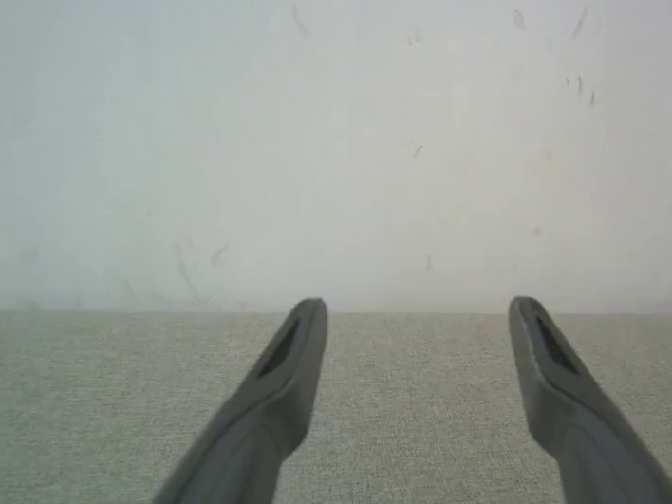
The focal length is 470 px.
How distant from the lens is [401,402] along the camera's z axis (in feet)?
0.953

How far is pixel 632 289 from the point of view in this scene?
1.815 ft

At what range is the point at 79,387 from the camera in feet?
1.037

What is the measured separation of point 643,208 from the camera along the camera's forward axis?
0.507 meters

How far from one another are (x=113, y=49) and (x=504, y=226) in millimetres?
418

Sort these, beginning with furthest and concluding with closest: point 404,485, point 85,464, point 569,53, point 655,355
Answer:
point 569,53
point 655,355
point 85,464
point 404,485

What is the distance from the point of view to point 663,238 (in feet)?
1.718

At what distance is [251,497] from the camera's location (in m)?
0.068

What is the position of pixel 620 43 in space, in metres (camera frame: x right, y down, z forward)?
(0.289, -0.218, 0.439)

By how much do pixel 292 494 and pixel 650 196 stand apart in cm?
51.7

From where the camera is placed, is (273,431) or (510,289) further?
(510,289)

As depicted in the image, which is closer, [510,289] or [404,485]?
[404,485]

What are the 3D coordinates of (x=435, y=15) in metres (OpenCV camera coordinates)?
(0.093, -0.223, 0.438)

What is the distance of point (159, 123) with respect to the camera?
1.601ft

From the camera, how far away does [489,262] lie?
0.541m

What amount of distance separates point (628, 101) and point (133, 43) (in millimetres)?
489

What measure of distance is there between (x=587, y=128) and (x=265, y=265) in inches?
15.24

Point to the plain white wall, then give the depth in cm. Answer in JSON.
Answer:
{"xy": [438, 104], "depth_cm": 47.0}
